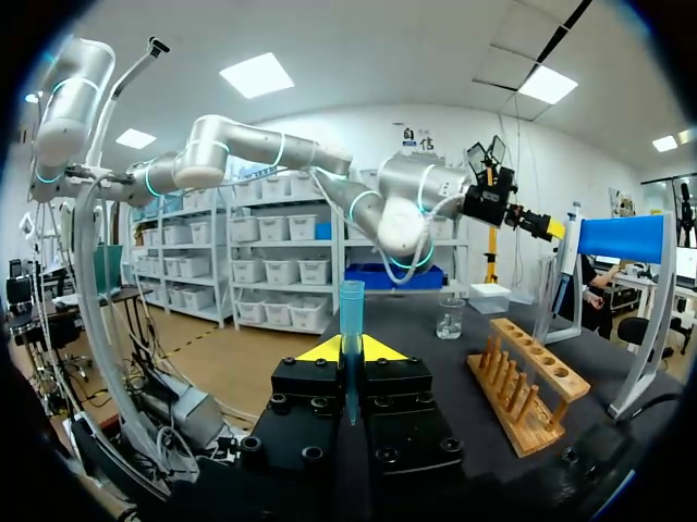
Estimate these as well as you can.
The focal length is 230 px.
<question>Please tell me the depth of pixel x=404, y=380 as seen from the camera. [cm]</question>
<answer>Close to 7.6 cm.</answer>
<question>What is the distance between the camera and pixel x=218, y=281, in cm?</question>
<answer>It's roughly 223.5 cm from the lens.</answer>
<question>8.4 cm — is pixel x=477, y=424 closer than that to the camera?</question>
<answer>No</answer>
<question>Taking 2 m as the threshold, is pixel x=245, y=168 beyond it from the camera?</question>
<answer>Yes</answer>
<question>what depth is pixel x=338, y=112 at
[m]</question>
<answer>2.422 m.</answer>
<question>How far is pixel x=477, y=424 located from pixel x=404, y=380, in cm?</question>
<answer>About 24.5 cm, straight-line.</answer>
